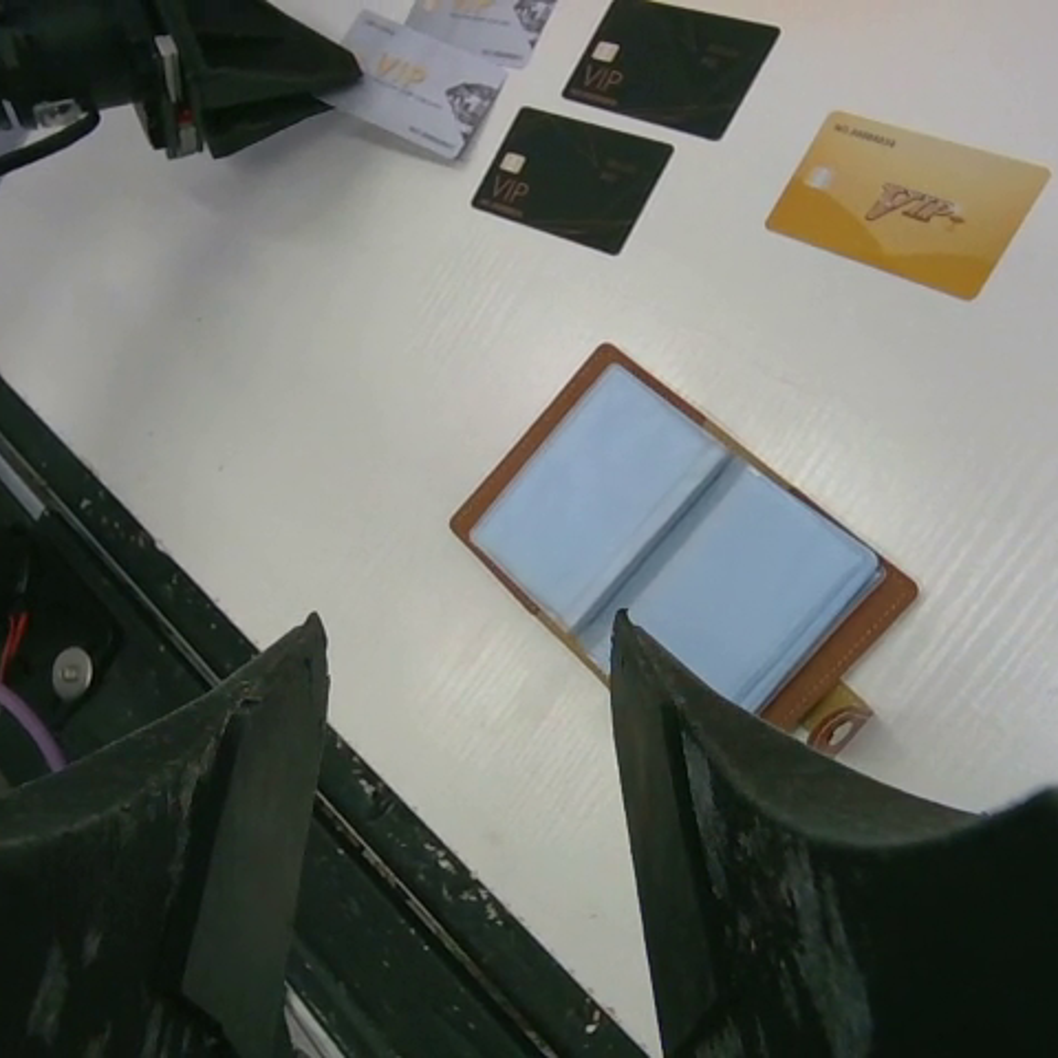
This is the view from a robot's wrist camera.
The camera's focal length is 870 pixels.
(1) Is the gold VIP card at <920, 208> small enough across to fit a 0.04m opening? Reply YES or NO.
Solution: NO
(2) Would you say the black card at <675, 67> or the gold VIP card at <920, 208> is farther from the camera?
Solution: The black card
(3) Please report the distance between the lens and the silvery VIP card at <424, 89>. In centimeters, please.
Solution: 43.9cm
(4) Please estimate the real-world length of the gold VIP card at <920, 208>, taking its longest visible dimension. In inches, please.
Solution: 3.3in
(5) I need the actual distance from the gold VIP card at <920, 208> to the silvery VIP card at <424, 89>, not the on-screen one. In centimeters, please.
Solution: 25.2cm
